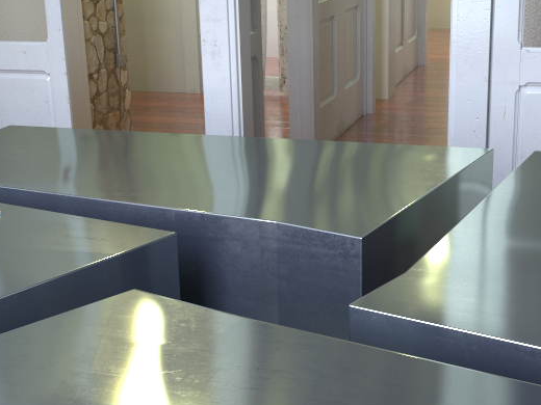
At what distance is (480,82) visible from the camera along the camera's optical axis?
2734 millimetres

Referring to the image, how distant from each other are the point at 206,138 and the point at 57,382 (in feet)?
3.65

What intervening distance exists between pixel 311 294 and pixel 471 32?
148 cm

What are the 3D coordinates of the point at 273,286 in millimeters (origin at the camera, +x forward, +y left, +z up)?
(1518, -4, -137)

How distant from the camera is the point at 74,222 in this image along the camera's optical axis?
150cm

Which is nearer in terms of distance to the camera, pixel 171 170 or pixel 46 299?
pixel 46 299

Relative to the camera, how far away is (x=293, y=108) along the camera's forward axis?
13.9 ft

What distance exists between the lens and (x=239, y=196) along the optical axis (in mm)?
1613

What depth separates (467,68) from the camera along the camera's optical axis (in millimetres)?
2733

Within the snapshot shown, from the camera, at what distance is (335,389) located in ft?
3.14

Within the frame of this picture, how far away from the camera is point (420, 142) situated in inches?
183

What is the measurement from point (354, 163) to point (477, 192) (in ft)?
0.82

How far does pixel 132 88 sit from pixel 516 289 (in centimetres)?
534

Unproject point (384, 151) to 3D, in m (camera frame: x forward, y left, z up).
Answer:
(1.89, -0.23, 0.11)

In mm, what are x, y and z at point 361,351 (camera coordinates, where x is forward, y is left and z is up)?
(1038, -102, -167)

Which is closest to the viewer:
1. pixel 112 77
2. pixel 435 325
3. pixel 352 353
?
pixel 352 353

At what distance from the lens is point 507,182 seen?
1.65 meters

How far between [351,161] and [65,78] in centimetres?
167

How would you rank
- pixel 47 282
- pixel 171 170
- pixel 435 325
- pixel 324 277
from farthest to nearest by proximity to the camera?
1. pixel 171 170
2. pixel 324 277
3. pixel 47 282
4. pixel 435 325

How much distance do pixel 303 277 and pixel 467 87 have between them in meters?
1.46

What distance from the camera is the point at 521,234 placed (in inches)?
54.7

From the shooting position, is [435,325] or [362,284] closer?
[435,325]

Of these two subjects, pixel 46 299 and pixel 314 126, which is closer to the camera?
pixel 46 299
